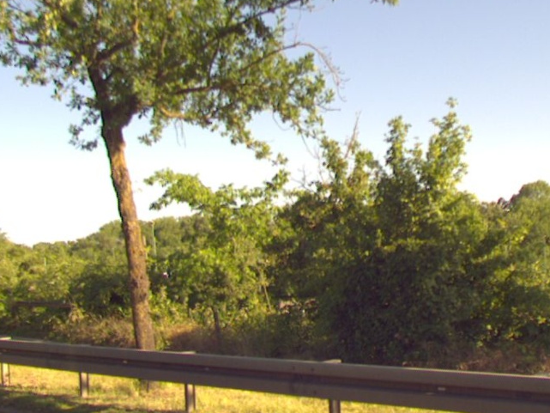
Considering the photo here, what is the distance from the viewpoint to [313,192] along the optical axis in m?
18.4

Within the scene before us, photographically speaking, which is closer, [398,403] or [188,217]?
[398,403]

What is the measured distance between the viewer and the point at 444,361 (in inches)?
433

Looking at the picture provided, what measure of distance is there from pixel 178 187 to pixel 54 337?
4.16 m

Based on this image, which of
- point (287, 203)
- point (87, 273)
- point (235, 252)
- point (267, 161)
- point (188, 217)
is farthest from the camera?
point (87, 273)

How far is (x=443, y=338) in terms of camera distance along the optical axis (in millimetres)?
10931

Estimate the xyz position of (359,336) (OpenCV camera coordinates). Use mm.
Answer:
(1175, 1756, 11845)

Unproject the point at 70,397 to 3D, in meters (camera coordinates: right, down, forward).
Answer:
(-2.57, 2.33, 10.67)

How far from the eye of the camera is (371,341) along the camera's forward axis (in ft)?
38.3

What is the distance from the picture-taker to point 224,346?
14.0 metres

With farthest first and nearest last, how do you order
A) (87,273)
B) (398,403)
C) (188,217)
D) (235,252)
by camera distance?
(87,273) > (188,217) > (235,252) > (398,403)

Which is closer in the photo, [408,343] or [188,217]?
[408,343]

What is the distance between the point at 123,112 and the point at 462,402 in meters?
5.88

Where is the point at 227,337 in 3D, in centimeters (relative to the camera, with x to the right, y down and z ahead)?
(-81, 217, 1455)

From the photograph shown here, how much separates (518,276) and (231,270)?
6.45 metres

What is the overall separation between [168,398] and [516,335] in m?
4.55

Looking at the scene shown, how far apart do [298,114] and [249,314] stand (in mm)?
5228

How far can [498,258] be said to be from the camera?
456 inches

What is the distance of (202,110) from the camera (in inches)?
500

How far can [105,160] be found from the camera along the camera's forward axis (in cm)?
1048

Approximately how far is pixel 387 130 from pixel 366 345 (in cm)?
291

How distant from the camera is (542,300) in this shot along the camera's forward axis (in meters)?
10.8
